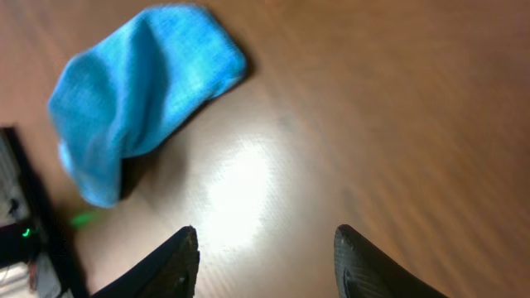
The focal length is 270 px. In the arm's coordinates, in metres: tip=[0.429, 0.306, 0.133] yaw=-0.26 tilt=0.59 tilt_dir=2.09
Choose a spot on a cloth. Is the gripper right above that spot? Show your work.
Cloth: pixel (166, 63)
Going straight down, the gripper lands at: (335, 187)
Gap right in the image ~ -0.172 m
Gap up in the image ~ 0.119 m
Image right, in the arm's axes = (cos(yaw), sin(yaw)) = (cos(-0.26), sin(-0.26)) = (0.966, -0.257)
Image up, in the arm's axes = (-sin(yaw), cos(yaw)) = (0.257, 0.966)
Move = gap right * image right + gap up * image up = -0.172 * (0.966, -0.257) + 0.119 * (0.257, 0.966) = (-0.136, 0.159) m
Target = tip + move = (0.429, 0.306) + (-0.136, 0.159) = (0.293, 0.465) m
Length of the move = sqrt((-0.136)**2 + 0.159**2) = 0.209 m
Lined up (within 0.02 m)? 0.209 >= 0.02, so no
